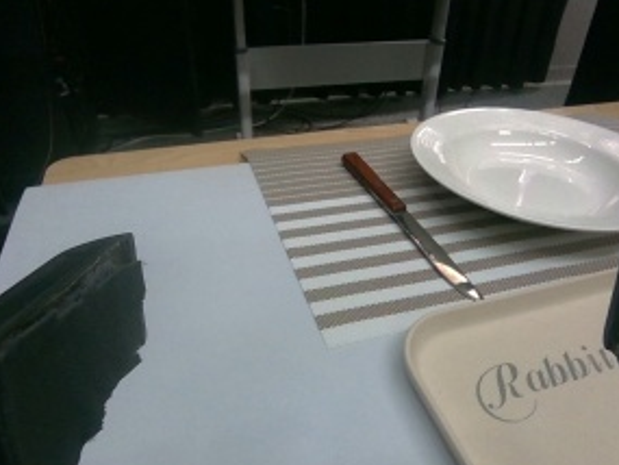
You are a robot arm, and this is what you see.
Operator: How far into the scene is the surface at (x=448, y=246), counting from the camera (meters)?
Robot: 0.333 meters.
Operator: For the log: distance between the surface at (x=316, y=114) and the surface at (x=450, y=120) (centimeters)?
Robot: 181.7 centimeters.
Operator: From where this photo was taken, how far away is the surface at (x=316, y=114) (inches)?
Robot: 86.5 inches.
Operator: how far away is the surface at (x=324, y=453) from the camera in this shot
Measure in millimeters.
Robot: 209 millimeters.
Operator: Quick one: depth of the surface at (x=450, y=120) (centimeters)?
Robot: 43.9 centimeters.
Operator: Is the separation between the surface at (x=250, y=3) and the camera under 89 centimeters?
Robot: No.
